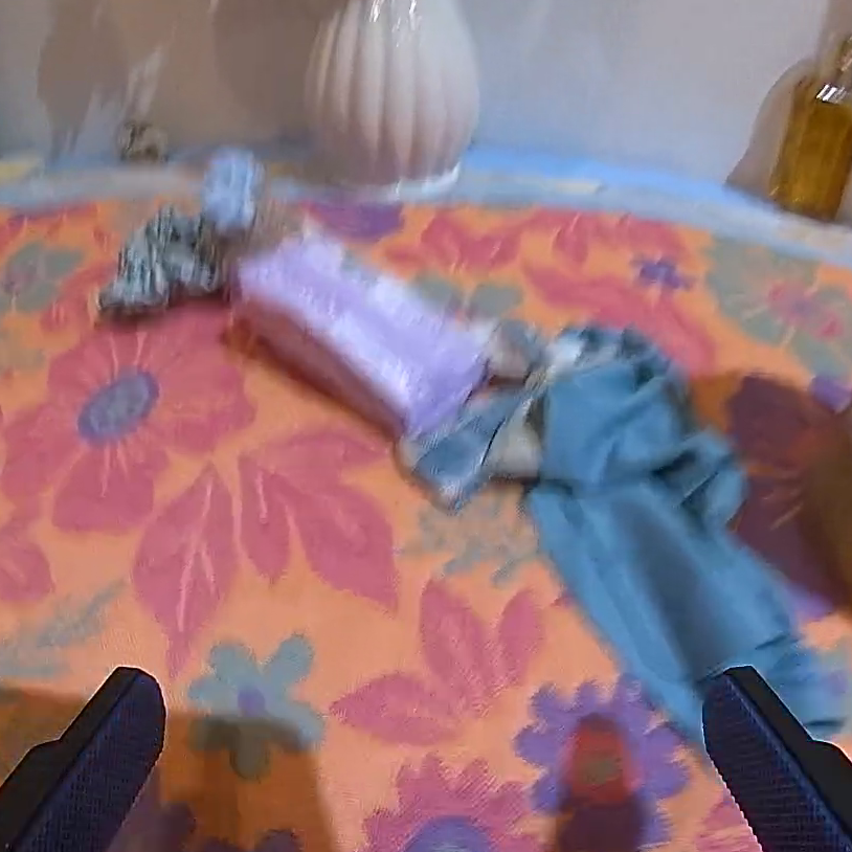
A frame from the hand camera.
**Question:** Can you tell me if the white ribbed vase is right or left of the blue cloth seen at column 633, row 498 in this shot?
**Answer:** Left.

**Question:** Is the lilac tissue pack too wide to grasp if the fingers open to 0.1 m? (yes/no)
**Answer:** No.

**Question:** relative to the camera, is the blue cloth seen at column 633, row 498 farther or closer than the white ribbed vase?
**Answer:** Closer.

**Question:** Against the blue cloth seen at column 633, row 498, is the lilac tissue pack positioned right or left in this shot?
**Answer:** Left.

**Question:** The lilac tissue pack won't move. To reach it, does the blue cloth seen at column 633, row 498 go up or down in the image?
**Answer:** Up.

